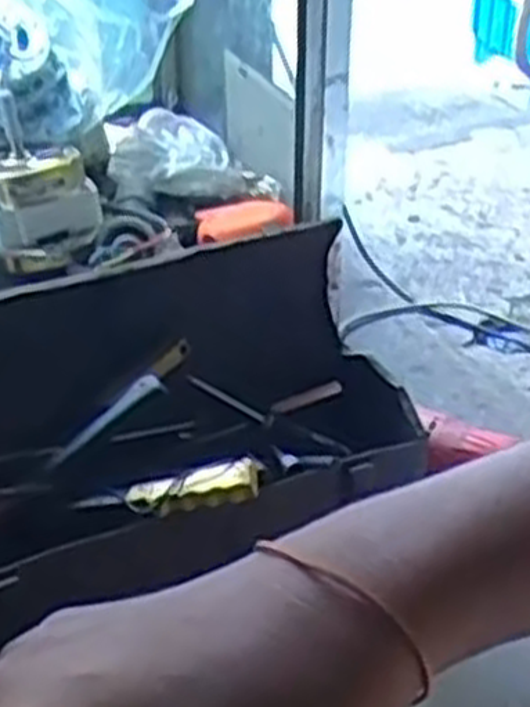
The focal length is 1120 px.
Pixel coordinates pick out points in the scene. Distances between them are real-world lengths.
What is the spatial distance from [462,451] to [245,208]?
31.4 centimetres

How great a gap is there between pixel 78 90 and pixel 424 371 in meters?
0.475

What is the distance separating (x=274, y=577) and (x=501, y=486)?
0.057m

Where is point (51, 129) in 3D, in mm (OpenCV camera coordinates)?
(-206, -215, 1132)

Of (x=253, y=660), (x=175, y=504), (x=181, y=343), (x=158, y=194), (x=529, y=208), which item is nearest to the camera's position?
(x=253, y=660)

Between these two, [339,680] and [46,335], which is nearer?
[339,680]

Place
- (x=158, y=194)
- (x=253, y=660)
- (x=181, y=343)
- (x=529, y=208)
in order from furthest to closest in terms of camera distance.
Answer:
(x=529, y=208)
(x=158, y=194)
(x=181, y=343)
(x=253, y=660)

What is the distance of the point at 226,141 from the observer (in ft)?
4.198

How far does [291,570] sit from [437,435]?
85.9cm

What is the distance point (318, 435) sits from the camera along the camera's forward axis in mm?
1013

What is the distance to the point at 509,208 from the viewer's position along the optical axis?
5.314 ft

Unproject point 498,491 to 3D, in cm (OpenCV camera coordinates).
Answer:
(5.3, 3.1, 24.8)

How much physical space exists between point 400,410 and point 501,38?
4.127 ft

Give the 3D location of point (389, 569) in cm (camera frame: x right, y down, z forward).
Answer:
(2.6, 4.5, 22.7)

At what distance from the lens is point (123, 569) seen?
2.875 feet

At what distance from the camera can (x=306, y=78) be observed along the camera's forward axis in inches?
40.04

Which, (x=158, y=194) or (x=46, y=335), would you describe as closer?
(x=46, y=335)

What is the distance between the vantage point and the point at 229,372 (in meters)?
1.001

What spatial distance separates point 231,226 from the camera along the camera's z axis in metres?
1.102

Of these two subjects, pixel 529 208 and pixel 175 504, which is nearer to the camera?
pixel 175 504

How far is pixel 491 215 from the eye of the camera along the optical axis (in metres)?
1.599

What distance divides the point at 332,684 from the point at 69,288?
30.04 inches

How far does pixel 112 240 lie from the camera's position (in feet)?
3.429
